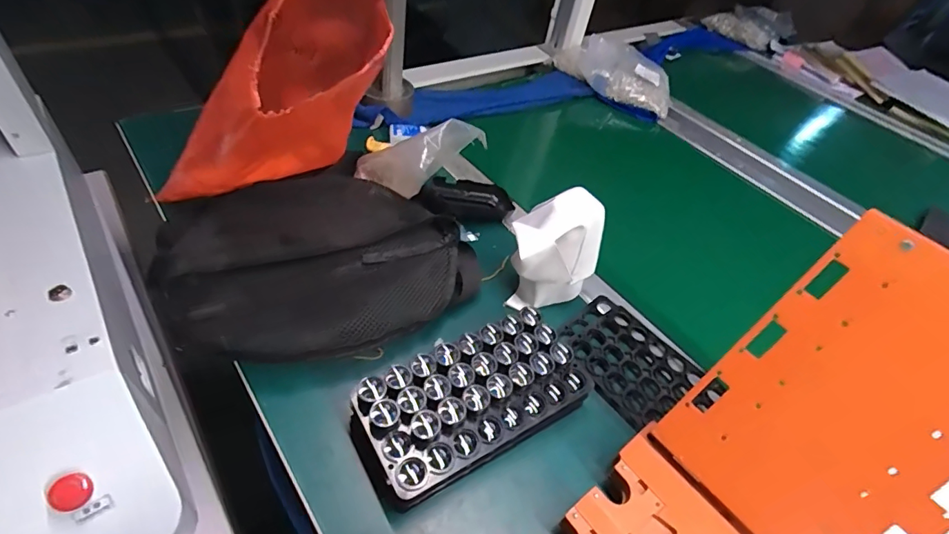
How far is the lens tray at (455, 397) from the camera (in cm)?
40.9
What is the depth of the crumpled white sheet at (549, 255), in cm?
50.2
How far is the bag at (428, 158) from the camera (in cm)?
55.9
